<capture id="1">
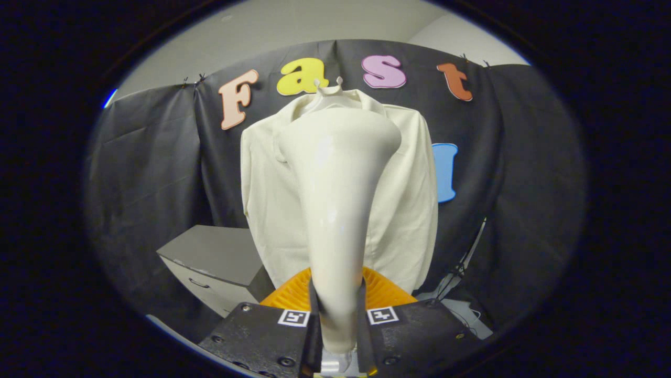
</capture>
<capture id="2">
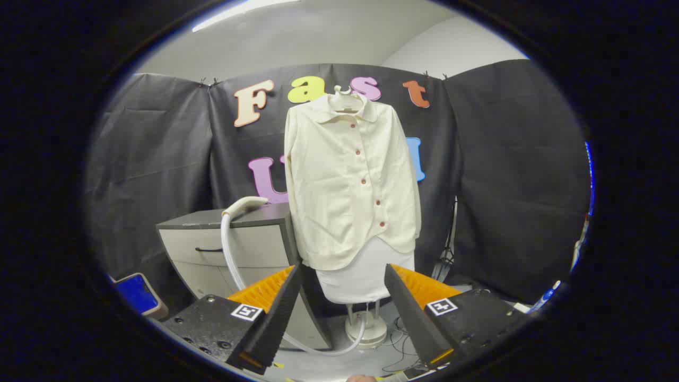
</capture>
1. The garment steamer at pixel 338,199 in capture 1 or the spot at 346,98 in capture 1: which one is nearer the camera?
the garment steamer at pixel 338,199 in capture 1
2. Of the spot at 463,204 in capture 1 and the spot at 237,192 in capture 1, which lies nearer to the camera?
the spot at 463,204 in capture 1
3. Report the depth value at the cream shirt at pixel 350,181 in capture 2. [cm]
50.1 centimeters
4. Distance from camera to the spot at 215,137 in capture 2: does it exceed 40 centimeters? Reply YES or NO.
YES
